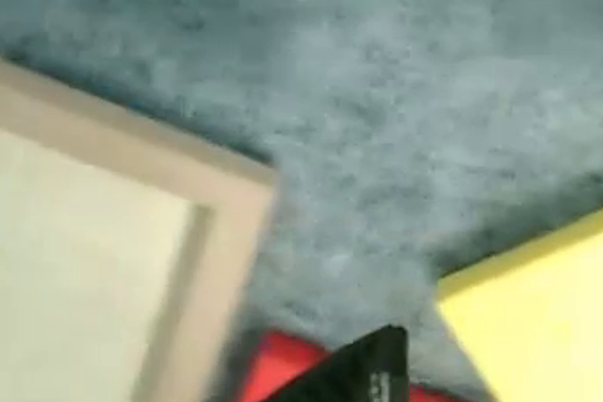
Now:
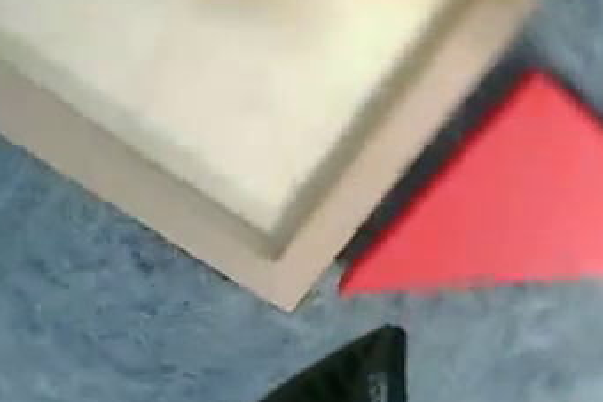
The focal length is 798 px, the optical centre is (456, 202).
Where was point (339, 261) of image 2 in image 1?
out of view
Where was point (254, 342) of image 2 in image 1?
out of view
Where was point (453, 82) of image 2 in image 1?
[189, 373]
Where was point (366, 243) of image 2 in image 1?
out of view
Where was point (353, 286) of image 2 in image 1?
out of view
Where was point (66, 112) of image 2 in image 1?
out of view
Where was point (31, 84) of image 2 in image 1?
out of view
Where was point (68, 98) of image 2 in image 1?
out of view
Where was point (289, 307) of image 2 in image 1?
out of view
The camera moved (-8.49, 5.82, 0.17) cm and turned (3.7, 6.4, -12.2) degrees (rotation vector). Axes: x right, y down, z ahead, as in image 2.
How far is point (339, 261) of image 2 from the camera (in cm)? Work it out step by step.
Match in image 1: out of view, so can't triangulate
Estimated depth ≈ 19.0 cm
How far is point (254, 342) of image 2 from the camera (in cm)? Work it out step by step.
Match in image 1: out of view, so can't triangulate
Estimated depth ≈ 20.0 cm
